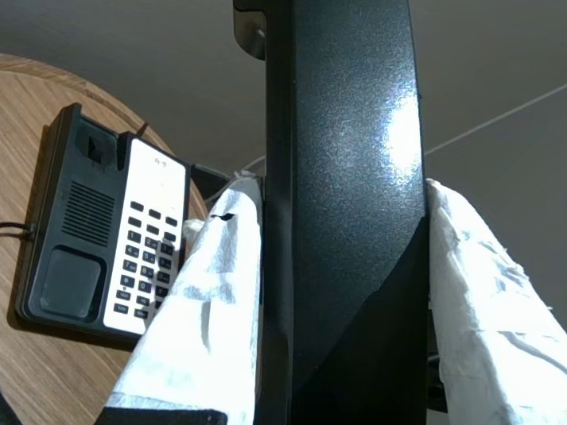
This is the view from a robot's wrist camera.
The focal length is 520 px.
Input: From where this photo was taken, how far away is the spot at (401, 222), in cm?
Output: ~10.6 cm
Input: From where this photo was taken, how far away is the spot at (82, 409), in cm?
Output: ~44.0 cm
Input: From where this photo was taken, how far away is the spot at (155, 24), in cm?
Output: ~63.3 cm
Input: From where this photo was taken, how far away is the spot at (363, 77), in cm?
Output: ~11.3 cm
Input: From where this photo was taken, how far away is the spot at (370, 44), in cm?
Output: ~11.5 cm
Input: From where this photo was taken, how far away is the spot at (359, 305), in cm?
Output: ~10.1 cm
